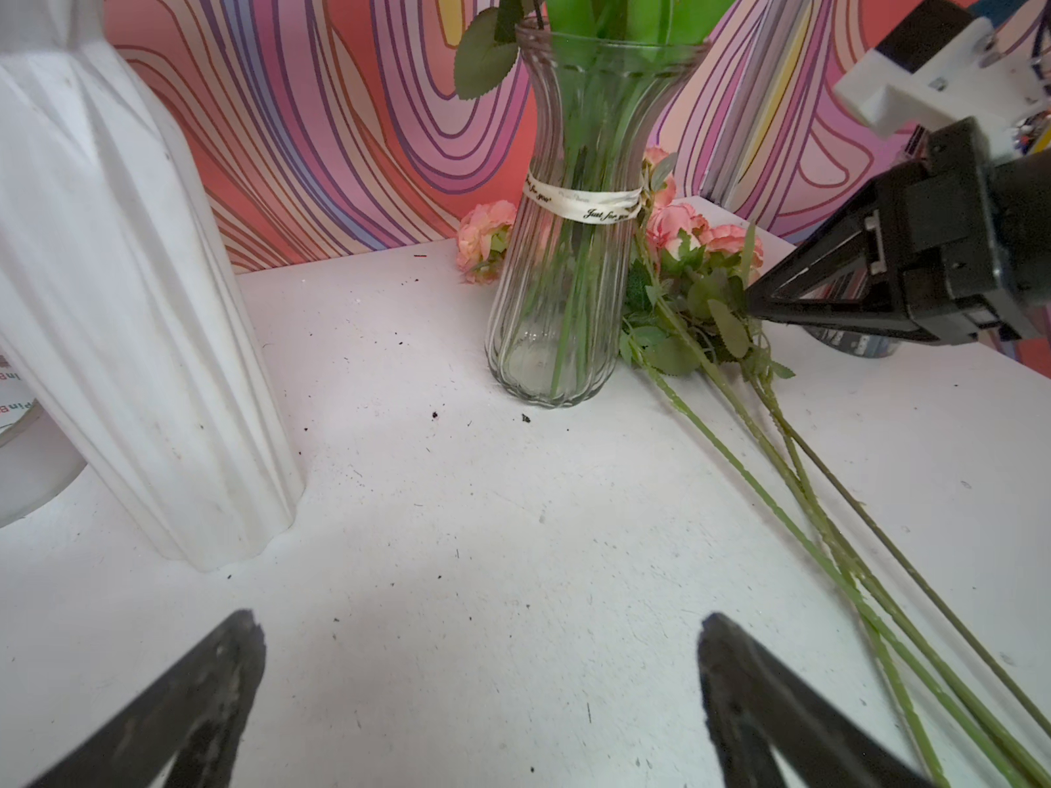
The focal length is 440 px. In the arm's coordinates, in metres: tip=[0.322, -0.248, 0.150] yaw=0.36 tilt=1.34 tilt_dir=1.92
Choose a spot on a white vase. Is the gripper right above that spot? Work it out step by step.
White vase: pixel (24, 152)
Spot straight below the gripper: (446, 786)
Gap right in the picture: about -0.122 m
Gap up in the picture: about 0.082 m
Picture right, in the arm's axes = (cos(yaw), sin(yaw)) = (cos(0.36), sin(0.36)) = (0.936, 0.352)
Picture up, in the arm's axes = (-sin(yaw), cos(yaw)) = (-0.352, 0.936)
Move = gap right * picture right + gap up * picture up = -0.122 * (0.936, 0.352) + 0.082 * (-0.352, 0.936) = (-0.143, 0.034) m
New position = tip + move = (0.322, -0.248) + (-0.143, 0.034) = (0.179, -0.214) m
Distance to move = sqrt((-0.143)^2 + 0.034^2) = 0.147 m
Lined up (within 0.02 m)? 0.147 >= 0.02, so no
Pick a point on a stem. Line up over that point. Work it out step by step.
Stem: pixel (948, 614)
Spot straight below the gripper: (446, 786)
Gap right in the picture: about 0.270 m
Gap up in the picture: about 0.069 m
Picture right, in the arm's axes = (cos(yaw), sin(yaw)) = (cos(0.36), sin(0.36)) = (0.936, 0.352)
Picture up, in the arm's axes = (-sin(yaw), cos(yaw)) = (-0.352, 0.936)
Move = gap right * picture right + gap up * picture up = 0.270 * (0.936, 0.352) + 0.069 * (-0.352, 0.936) = (0.228, 0.160) m
New position = tip + move = (0.322, -0.248) + (0.228, 0.160) = (0.550, -0.088) m
Distance to move = sqrt(0.228^2 + 0.160^2) = 0.279 m
Lined up before the move (within 0.02 m)? 0.279 >= 0.02, so no
